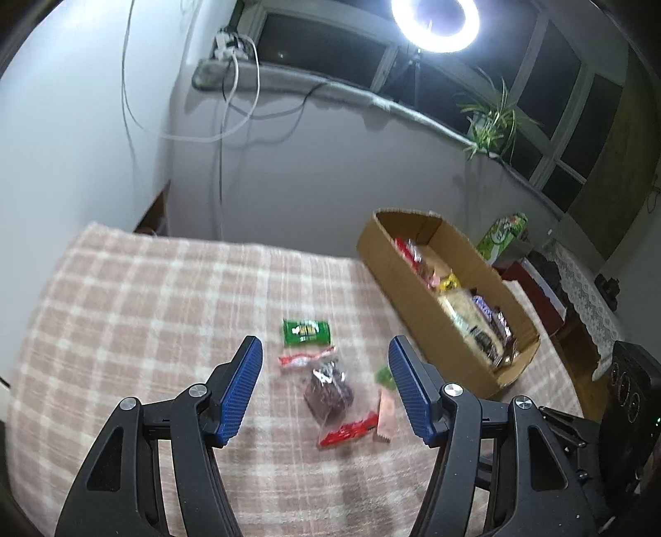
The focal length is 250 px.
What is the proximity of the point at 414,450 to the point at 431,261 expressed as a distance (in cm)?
28.9

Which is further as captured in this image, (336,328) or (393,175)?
(393,175)

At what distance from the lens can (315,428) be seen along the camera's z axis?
0.562 ft

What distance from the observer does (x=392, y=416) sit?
185 millimetres

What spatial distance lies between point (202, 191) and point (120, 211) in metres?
0.300

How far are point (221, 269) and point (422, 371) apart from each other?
224 millimetres

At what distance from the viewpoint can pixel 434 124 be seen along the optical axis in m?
0.544

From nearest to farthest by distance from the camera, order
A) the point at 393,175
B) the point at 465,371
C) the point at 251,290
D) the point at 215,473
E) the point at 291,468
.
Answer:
the point at 215,473
the point at 291,468
the point at 465,371
the point at 251,290
the point at 393,175

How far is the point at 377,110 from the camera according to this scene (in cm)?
51.3

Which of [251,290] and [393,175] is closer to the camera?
[251,290]

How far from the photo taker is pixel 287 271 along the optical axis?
10.99 inches

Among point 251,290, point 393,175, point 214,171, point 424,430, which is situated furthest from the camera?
point 393,175

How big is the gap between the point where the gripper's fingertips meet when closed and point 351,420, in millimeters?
103

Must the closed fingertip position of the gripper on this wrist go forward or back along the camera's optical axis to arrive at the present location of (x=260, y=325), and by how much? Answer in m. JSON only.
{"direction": "forward", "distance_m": 0.091}

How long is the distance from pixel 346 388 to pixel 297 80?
0.582 meters

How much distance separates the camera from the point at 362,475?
0.493 ft

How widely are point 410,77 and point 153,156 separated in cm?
66.1

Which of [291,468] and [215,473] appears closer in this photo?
[215,473]

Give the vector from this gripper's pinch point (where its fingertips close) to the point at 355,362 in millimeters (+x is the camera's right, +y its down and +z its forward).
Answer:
(28, 46, 95)

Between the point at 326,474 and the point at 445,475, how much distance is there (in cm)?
14.9

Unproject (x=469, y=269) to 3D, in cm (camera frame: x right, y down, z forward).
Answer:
(22.4, -0.9, 35.1)

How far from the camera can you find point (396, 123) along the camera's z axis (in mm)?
541

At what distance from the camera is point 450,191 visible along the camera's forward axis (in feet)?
2.314

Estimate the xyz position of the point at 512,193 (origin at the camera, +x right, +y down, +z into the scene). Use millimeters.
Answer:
(691, -303, 718)

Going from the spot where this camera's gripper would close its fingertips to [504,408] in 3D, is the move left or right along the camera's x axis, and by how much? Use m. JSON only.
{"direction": "right", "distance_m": 0.060}

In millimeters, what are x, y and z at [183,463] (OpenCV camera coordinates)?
(-35, 46, 42)

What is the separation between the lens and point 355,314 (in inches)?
10.49
